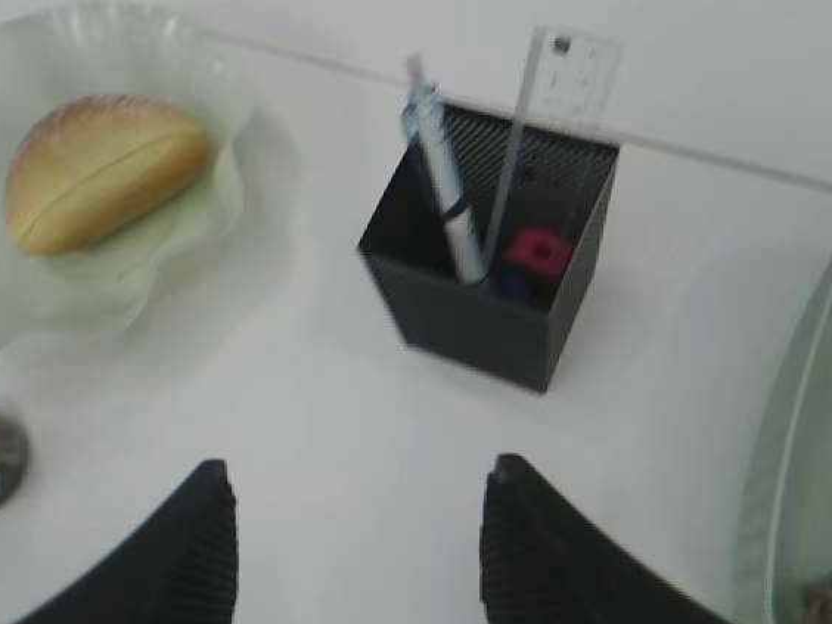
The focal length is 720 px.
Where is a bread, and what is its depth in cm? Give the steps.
Location: (105, 158)
Edge pixels: (6, 218), (183, 111)
Apparent size = √((183 - 6)² + (218 - 111)²) = 207 px
True size ≈ 10.6 cm
Depth = focal length · true size / apparent size = 720 · 10.6 / 207 = 36.9 cm
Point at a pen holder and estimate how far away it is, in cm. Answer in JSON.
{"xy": [505, 325], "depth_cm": 26.2}
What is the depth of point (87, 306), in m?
0.393
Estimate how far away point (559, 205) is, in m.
0.293
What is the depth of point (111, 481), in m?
0.364
